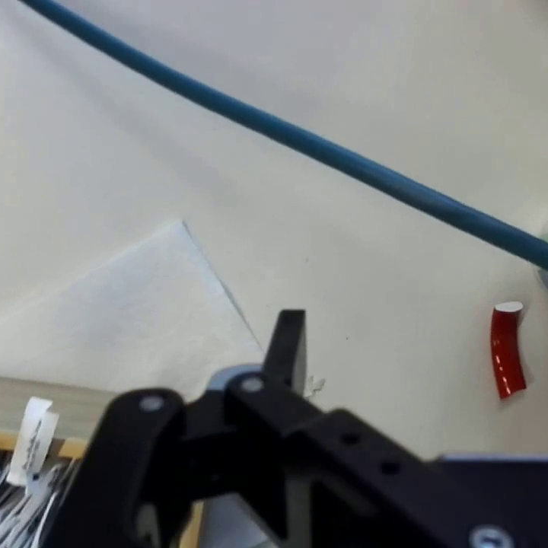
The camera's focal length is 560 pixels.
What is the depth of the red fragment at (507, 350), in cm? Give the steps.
Real size ≈ 5.5 cm
Edge pixels: (506, 302), (509, 398)
Size in the image = √((509 − 506)² + (398 − 302)²) = 96 px
Depth = focal length × real size ÷ size in the image = 560 × 5.5 ÷ 96 = 32.1 cm
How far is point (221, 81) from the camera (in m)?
0.289
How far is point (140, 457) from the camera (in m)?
0.092
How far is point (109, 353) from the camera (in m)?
0.298
